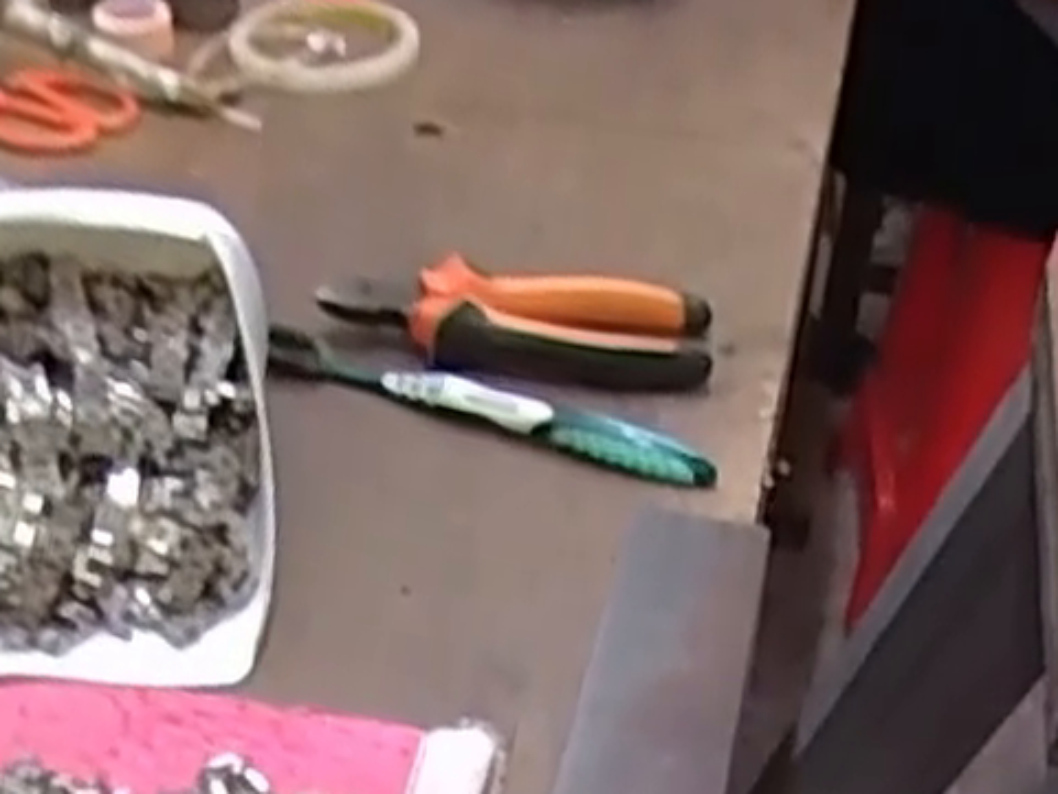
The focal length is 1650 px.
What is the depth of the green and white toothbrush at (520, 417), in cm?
61.3
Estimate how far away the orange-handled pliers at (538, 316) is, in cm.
64.3
